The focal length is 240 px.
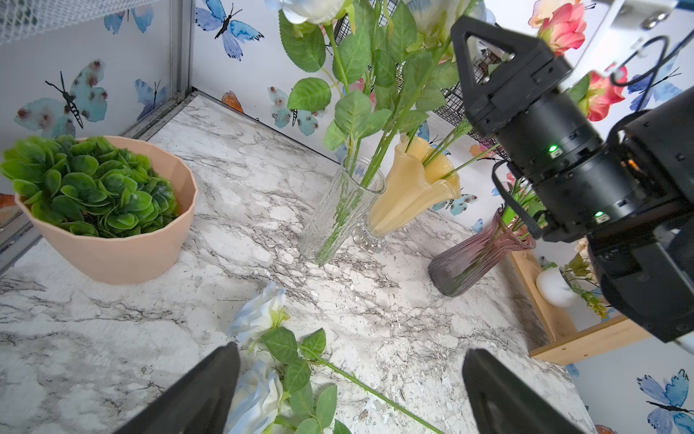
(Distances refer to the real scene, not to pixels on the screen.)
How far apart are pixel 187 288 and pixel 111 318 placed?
7.8cm

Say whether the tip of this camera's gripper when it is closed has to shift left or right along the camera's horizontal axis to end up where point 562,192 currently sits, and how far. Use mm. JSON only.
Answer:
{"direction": "right", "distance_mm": 156}

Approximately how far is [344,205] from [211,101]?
18.75 inches

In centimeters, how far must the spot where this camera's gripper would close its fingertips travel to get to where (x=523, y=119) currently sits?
19.6

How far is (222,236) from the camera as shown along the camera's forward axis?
1.330ft

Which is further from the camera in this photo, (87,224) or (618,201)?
(87,224)

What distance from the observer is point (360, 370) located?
1.272 ft

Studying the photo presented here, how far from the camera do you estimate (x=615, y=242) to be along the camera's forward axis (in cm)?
16.9

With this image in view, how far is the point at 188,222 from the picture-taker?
11.51 inches

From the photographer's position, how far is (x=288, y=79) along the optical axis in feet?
1.920

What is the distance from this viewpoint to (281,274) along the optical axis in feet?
1.370

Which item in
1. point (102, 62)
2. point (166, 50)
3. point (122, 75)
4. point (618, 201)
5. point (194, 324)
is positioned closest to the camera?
point (618, 201)

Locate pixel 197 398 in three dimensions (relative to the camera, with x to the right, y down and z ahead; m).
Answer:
(-0.046, 0.050, 0.073)

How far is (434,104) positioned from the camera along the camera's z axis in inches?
11.04

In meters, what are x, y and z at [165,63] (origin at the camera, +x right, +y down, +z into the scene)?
(-0.393, -0.313, 0.515)

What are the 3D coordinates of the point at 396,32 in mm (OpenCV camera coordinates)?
(51, -192, 265)

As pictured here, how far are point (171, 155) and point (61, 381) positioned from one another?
0.242 metres

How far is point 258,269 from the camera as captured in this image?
40.3 cm

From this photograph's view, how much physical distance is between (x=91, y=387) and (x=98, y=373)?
0.039ft

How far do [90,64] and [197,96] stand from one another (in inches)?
8.36

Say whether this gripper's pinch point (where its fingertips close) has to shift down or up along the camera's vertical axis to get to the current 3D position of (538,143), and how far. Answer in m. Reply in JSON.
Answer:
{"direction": "up", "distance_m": 0.105}

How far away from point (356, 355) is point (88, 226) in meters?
0.367

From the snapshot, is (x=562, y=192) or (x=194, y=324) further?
(x=194, y=324)

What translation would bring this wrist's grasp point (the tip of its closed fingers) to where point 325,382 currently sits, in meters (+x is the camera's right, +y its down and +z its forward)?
(-0.036, 0.169, 0.259)

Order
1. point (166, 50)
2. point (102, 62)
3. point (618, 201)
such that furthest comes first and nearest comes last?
point (166, 50), point (102, 62), point (618, 201)

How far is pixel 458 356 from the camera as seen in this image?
0.500 m

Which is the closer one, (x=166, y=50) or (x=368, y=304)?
(x=368, y=304)
